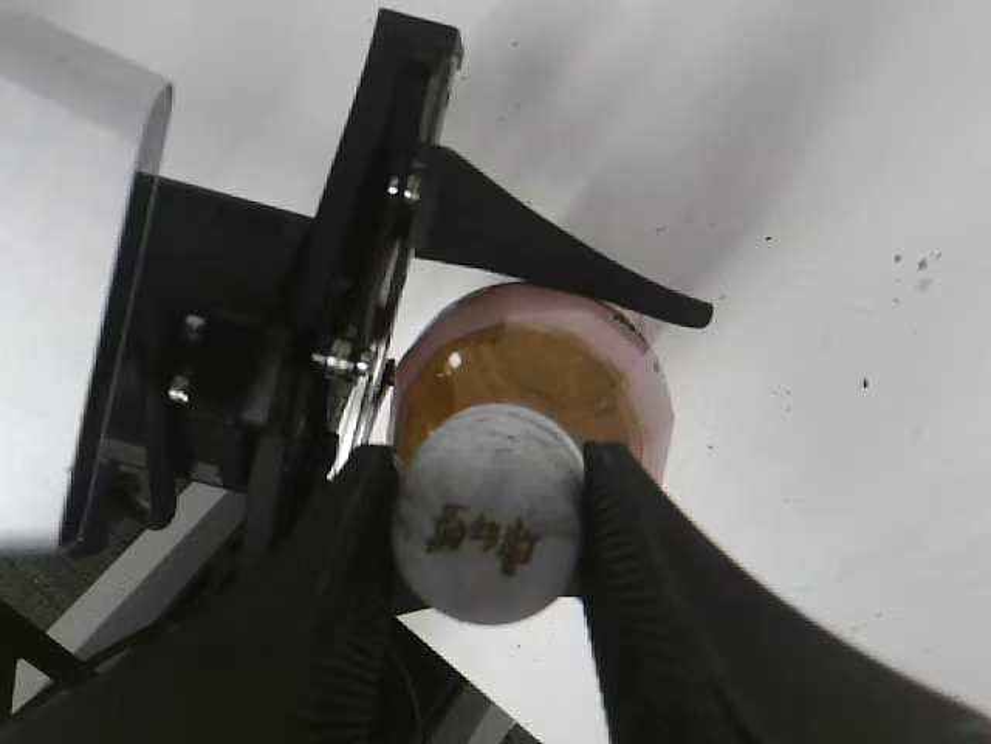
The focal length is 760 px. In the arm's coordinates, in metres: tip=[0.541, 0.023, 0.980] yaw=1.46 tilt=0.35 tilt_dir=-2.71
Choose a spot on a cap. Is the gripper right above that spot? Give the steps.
Cap: at (493, 535)
Spot straight below the gripper: (491, 502)
Gap right in the picture ≈ 0.003 m
Gap up in the picture ≈ 0.000 m
Picture right, in the arm's axes = (cos(yaw), sin(yaw)) = (cos(1.46), sin(1.46)) = (0.111, 0.994)
Picture up, in the arm's axes = (-sin(yaw), cos(yaw)) = (-0.994, 0.111)
Move = gap right × picture right + gap up × picture up = 0.003 × (0.111, 0.994) + 0.000 × (-0.994, 0.111) = (0.000, 0.003) m
Goal = tip + move = (0.541, 0.023) + (0.000, 0.003) = (0.541, 0.026) m
Distance to move = √(0.000² + 0.003²) = 0.003 m
Lined up (within 0.02 m)? 0.003 < 0.02, so yes
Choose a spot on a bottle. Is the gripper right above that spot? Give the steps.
Bottle: at (534, 365)
Spot straight below the gripper: (491, 502)
Gap right in the picture ≈ 0.004 m
Gap up in the picture ≈ 0.018 m
Picture right, in the arm's axes = (cos(yaw), sin(yaw)) = (cos(1.46), sin(1.46)) = (0.111, 0.994)
Picture up, in the arm's axes = (-sin(yaw), cos(yaw)) = (-0.994, 0.111)
Move = gap right × picture right + gap up × picture up = 0.004 × (0.111, 0.994) + 0.018 × (-0.994, 0.111) = (-0.017, 0.006) m
Goal = tip + move = (0.541, 0.023) + (-0.017, 0.006) = (0.524, 0.029) m
Distance to move = √((-0.017)² + 0.006²) = 0.018 m
Lined up (within 0.02 m)? 0.018 < 0.02, so yes
